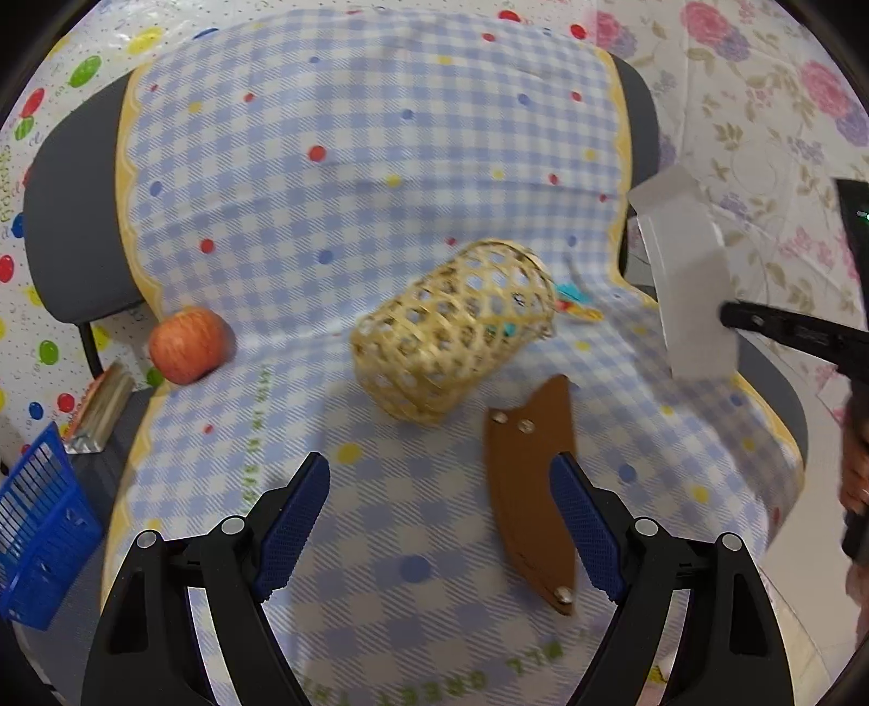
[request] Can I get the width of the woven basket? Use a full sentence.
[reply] The true width of the woven basket is 67 mm.
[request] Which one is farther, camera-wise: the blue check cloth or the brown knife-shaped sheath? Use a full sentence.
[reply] Comparing the blue check cloth with the brown knife-shaped sheath, the object at greater depth is the blue check cloth.
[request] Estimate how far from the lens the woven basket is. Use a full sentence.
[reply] Judging by eye, the woven basket is 158 mm from the camera.
